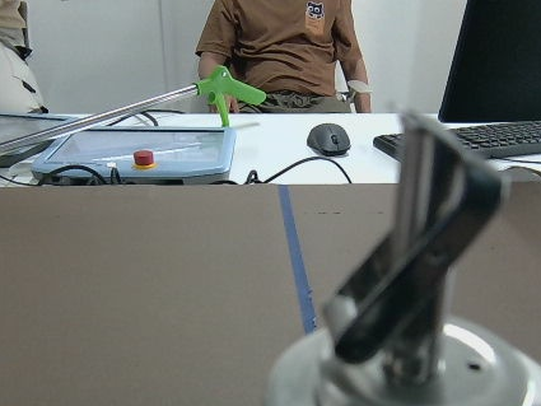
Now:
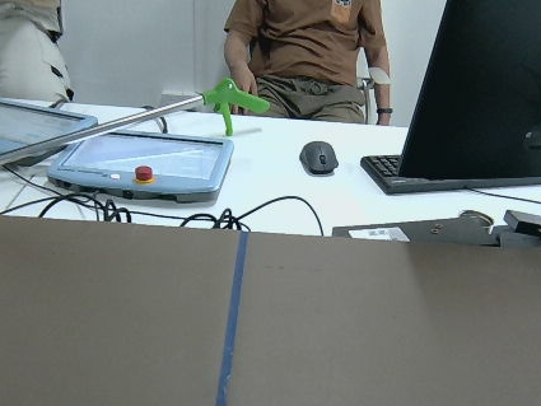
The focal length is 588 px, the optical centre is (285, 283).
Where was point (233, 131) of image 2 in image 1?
[230, 125]
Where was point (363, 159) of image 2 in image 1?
[376, 139]
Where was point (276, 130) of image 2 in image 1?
[276, 122]
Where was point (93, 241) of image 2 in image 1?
[106, 203]
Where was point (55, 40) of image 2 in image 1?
[24, 57]
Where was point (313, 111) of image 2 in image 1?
hidden
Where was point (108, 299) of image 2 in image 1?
[137, 255]
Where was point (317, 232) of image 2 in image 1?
hidden
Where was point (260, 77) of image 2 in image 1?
hidden
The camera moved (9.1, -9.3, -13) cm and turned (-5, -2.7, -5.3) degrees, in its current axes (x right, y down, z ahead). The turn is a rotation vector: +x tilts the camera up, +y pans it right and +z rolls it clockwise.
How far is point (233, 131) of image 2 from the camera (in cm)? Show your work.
Same point in image 1: (230, 125)
Lens distortion: small
With the camera's turn undone = (230, 125) rotated by (5, 2.7, 5.3) degrees = (274, 66)
Disparity in y = 66 − 131 = -65 px
Pixels from centre = 66 − 283 = -217 px
Depth = (focal length × move down − pixels from centre × move ahead) ÷ disparity = (588 × (-9.3) − (-217) × (-13)) ÷ (-65) = (-5468.4 − 2821) ÷ (-65) = -8289.4 ÷ (-65) = 127.5 cm
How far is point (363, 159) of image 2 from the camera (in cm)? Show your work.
Same point in image 1: (376, 139)
Lens distortion: small
With the camera's turn undone = (376, 139) rotated by (5, 2.7, 5.3) degrees = (423, 93)
Disparity in y = 93 − 159 = -66 px
Pixels from centre = 93 − 283 = -190 px
Depth = (focal length × move down − pixels from centre × move ahead) ÷ disparity = (588 × (-9.3) − (-190) × (-13)) ÷ (-66) = (-5468.4 − 2470) ÷ (-66) = -7938.4 ÷ (-66) = 120.3 cm
